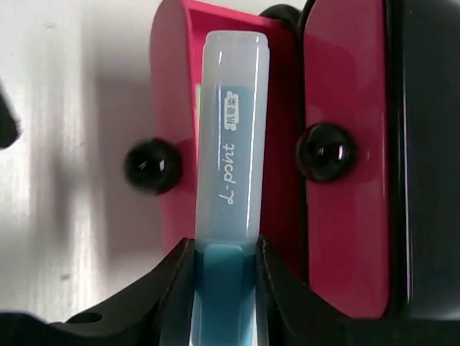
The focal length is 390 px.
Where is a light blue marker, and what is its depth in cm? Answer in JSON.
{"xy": [234, 87], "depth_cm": 12.7}
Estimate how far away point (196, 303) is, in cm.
13.3
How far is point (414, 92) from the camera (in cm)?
17.7
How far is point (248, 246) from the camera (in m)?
0.133
